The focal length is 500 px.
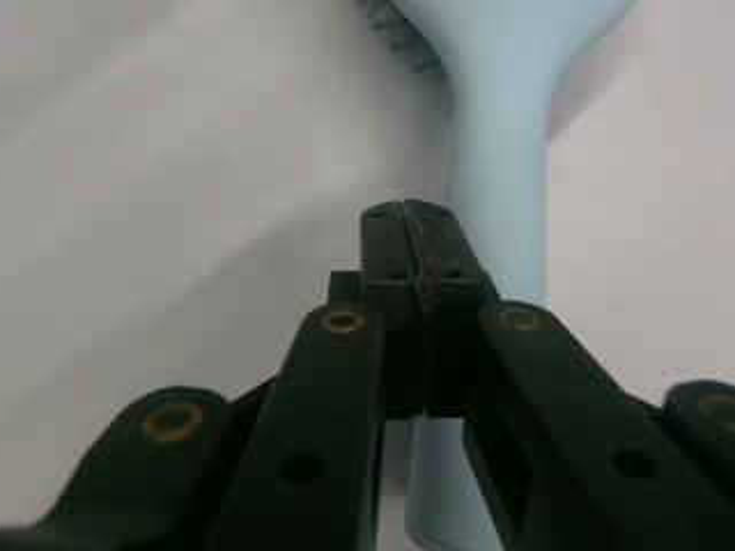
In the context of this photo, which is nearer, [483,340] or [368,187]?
[483,340]

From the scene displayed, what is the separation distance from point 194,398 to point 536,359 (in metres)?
0.04

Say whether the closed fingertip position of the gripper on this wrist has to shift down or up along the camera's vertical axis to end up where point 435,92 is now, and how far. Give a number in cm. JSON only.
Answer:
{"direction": "up", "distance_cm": 4.3}

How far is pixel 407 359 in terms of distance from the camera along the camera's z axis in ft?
0.24

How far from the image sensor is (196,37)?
120 millimetres

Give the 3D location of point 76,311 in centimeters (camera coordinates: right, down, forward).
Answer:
(-6.6, 0.8, 11.4)

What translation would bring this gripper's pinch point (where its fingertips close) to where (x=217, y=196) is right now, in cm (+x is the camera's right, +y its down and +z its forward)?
(-4.3, -1.4, 1.2)

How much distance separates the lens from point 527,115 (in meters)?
0.09

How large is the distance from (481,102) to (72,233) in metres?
0.09

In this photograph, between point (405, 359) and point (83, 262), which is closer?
point (405, 359)

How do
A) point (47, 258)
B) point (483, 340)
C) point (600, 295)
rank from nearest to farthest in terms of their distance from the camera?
point (483, 340), point (47, 258), point (600, 295)

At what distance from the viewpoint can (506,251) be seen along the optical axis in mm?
94

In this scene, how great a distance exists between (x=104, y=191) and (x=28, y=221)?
0.057 ft

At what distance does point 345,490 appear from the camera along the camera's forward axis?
4.4 centimetres

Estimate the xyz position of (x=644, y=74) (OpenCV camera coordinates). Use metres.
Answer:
(0.079, -0.058, 0.140)

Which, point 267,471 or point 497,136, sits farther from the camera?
point 497,136

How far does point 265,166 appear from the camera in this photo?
12.2 cm

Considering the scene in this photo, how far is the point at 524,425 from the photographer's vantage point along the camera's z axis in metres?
0.06

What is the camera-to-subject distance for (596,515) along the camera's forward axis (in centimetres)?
4.2

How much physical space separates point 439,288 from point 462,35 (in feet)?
0.20

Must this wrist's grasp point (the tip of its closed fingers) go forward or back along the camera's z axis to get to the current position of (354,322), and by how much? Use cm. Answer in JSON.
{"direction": "back", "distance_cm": 4.0}

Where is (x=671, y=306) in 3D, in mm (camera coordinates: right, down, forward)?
(87, 9, 140)

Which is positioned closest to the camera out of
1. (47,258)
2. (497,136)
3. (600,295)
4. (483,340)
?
(483,340)

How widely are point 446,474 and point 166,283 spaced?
75 mm

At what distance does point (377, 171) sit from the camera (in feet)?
0.41

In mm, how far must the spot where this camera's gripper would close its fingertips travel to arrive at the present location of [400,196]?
25
